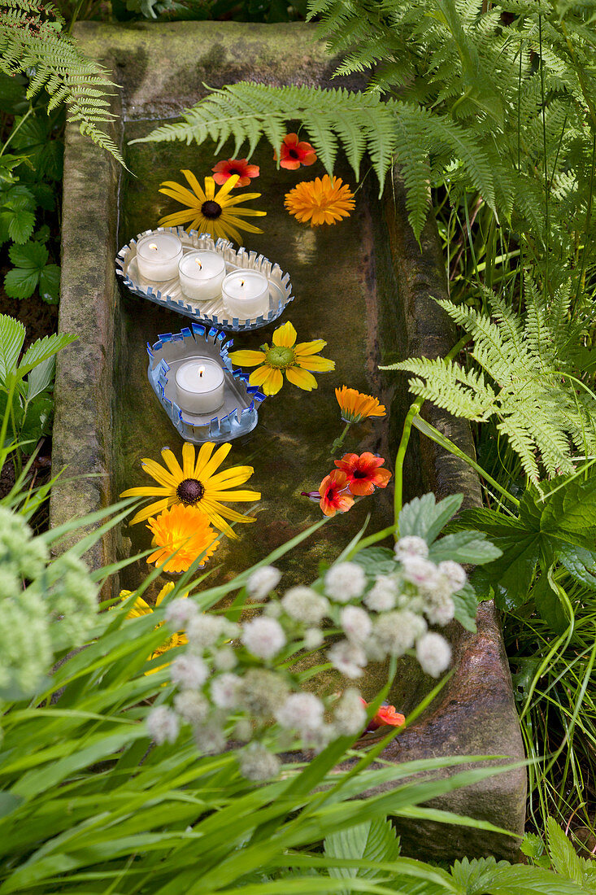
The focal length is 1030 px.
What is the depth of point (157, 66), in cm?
91.2
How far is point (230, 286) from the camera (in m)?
0.812
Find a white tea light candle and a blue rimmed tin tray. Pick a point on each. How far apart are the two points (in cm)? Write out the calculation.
White tea light candle: at (199, 386), depth ≈ 76.3 cm
Blue rimmed tin tray: at (206, 307), depth ≈ 83.0 cm
Offset in the image plane ≈ 6.7 cm
Depth offset = 83.0 − 76.3 = 6.7 cm
Straight-line distance = √(offset in the image plane² + depth offset²) = √(6.7² + 6.7²) = 9.5 cm
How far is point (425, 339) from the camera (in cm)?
75.1
